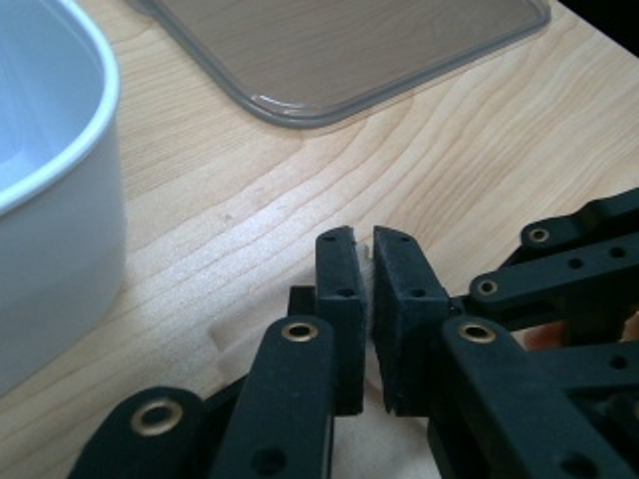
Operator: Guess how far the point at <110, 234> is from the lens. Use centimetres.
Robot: 10.3
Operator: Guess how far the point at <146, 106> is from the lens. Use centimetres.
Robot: 18.6
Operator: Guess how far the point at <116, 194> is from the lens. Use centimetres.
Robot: 9.8
